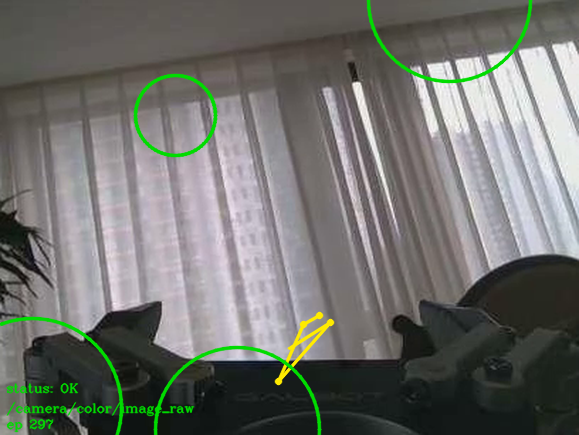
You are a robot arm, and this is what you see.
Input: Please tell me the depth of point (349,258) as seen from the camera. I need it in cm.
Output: The camera is 255cm from point (349,258).
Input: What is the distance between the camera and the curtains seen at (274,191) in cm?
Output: Around 258cm.
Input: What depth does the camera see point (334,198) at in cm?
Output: 260cm, roughly.
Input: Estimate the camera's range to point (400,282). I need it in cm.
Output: Roughly 255cm.
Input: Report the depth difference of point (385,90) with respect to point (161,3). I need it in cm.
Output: Point (385,90) is farther by 73cm.
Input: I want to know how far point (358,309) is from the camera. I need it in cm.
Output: Somewhere near 251cm.
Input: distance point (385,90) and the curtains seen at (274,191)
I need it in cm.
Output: Around 77cm.
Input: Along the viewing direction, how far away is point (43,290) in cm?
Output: Looks like 241cm.
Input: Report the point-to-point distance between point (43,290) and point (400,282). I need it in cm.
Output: My estimate is 158cm.
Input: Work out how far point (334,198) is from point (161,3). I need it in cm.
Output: About 114cm.
